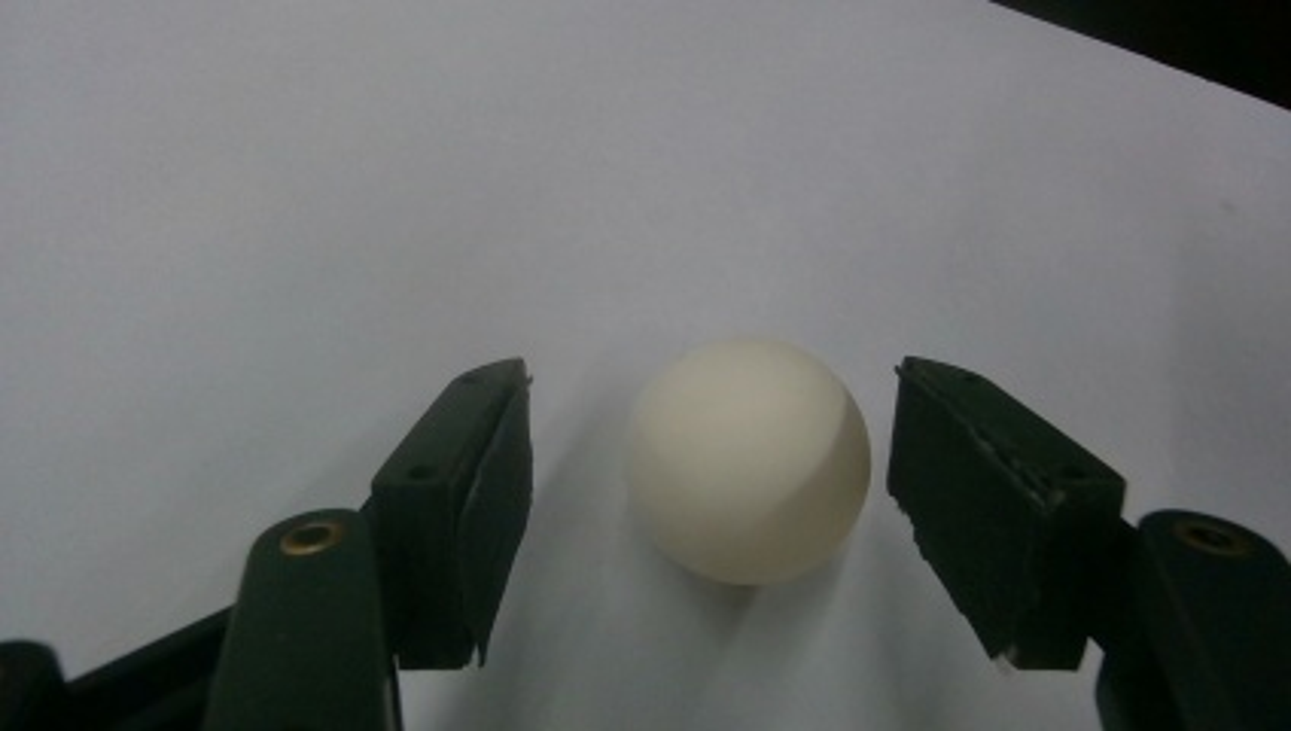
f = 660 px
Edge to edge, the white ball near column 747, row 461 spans 3.3cm.
